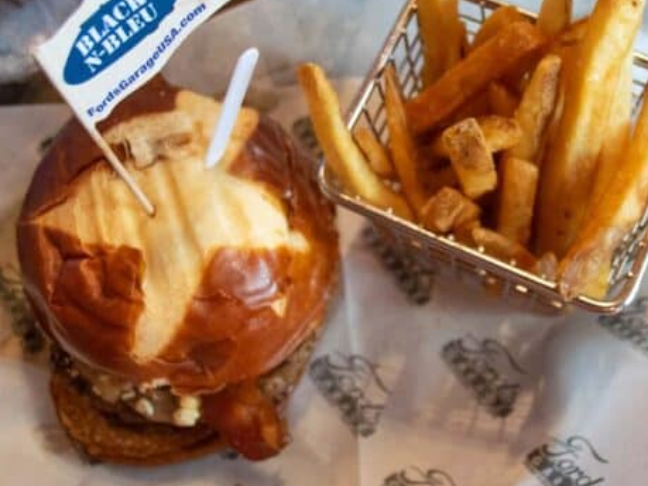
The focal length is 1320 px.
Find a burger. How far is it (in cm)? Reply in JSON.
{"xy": [175, 281], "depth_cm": 41.3}
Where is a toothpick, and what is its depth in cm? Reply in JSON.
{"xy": [232, 105], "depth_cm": 39.2}
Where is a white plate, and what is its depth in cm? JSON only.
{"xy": [348, 47], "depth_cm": 51.4}
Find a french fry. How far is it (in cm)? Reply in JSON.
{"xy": [588, 112], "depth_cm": 39.0}
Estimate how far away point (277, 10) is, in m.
0.518
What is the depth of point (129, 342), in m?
0.417
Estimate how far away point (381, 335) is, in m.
0.465
